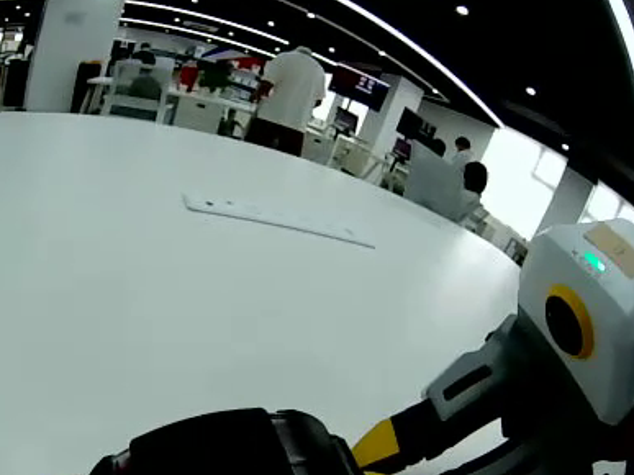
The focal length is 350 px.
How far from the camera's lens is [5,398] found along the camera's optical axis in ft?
0.33

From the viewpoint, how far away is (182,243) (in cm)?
29.9

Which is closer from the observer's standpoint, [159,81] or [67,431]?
[67,431]

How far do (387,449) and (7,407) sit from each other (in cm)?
19.0

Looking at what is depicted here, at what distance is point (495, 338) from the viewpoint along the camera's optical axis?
175mm

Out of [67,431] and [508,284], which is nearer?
[67,431]

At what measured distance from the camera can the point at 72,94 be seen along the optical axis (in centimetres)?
376.2

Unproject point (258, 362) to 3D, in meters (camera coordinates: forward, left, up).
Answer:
(0.206, 0.036, -0.079)

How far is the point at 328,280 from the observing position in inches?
13.85

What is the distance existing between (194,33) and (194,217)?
691.5cm

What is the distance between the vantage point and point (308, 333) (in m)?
0.26

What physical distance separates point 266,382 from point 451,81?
6906 millimetres

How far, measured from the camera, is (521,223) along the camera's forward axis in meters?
5.28

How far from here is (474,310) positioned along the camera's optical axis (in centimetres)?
49.4

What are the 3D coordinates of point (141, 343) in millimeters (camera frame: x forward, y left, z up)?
(177, 102, -60)

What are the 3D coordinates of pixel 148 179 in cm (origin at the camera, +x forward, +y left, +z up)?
(40.8, 21.1, 8.3)

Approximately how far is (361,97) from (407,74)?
93.66 inches

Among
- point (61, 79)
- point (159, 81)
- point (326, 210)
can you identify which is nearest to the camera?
point (326, 210)

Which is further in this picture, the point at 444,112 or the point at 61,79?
the point at 444,112

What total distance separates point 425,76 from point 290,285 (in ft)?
22.85

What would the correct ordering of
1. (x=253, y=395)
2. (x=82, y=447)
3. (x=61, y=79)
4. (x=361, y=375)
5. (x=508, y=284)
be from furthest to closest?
(x=61, y=79)
(x=508, y=284)
(x=361, y=375)
(x=253, y=395)
(x=82, y=447)

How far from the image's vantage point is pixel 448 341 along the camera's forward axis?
0.35 metres

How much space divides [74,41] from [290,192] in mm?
5221
